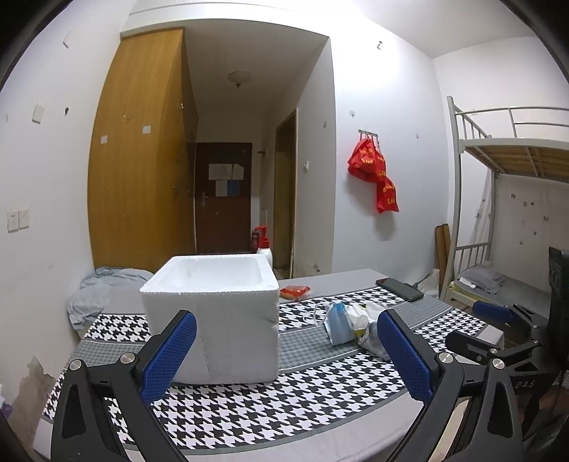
Relative to the camera, the point at x=330, y=235 sits at a depth of 165 cm.
Measured in 3D, the distance from the point at x=407, y=128 to the box at pixel x=213, y=316 is 221 cm.
In camera coordinates, the box at pixel x=213, y=316 has a depth of 24 cm.
The point at x=405, y=164 has a depth from the camera of 168 cm.
Seen from the camera, the point at x=263, y=294 lies at a depth of 25 cm.
Straight-line distance, the point at x=415, y=204 to the point at x=304, y=59: 189 cm.
The point at x=226, y=79 lies at roughly 206 cm from the camera.
In camera coordinates, the point at x=407, y=128 has a depth of 162 cm.
